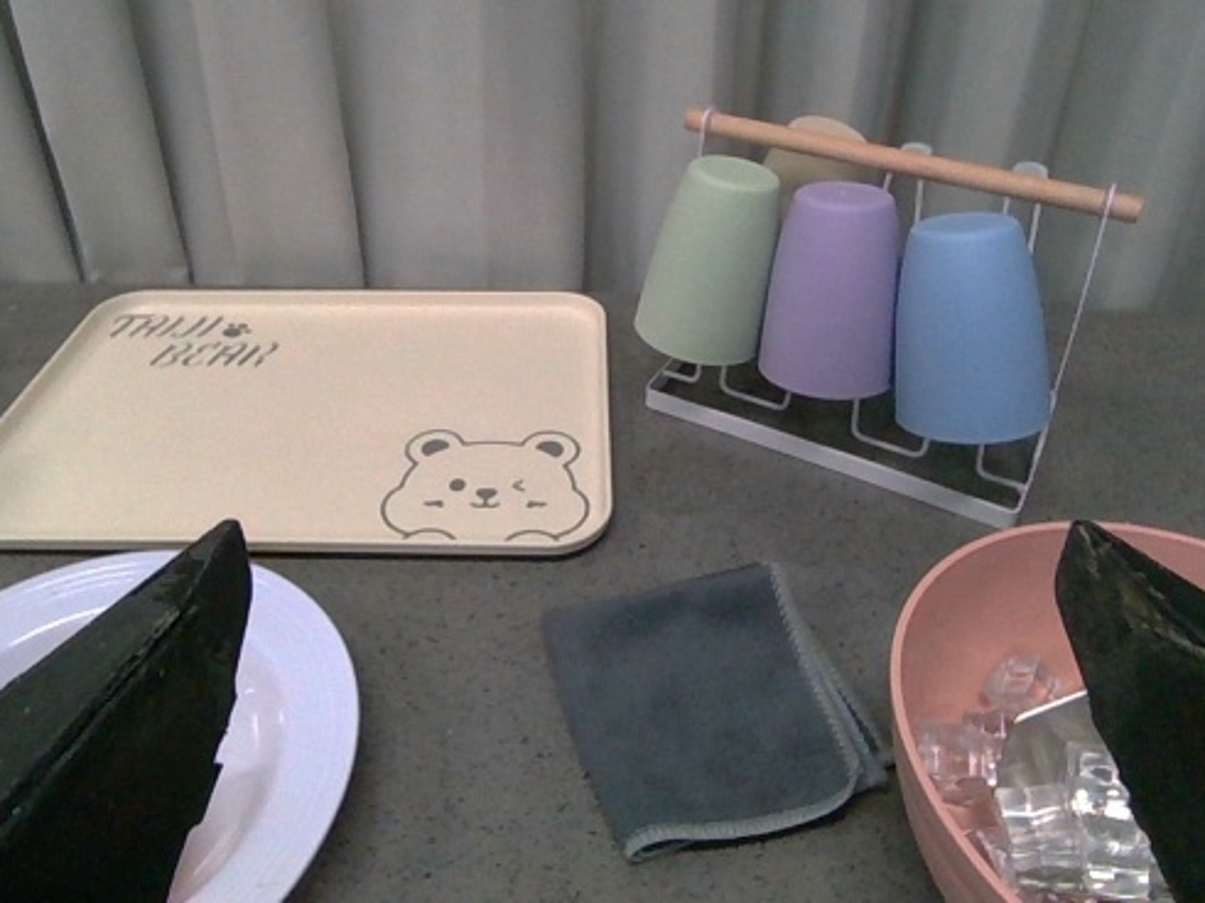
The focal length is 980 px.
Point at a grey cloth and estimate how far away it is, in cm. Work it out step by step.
Position in the image: (717, 730)
Opposite edges: (576, 743), (840, 677)
Apparent size = √((840 − 576)² + (743 − 677)²) = 272 px
Actual size ≈ 12.2 cm
Distance from the camera = focal length × actual size ÷ apparent size = 980 × 12.2 ÷ 272 = 44.0 cm
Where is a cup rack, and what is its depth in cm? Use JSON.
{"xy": [855, 438], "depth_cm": 59.4}
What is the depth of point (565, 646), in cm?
45.9
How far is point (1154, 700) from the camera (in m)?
0.086
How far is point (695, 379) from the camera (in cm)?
63.9
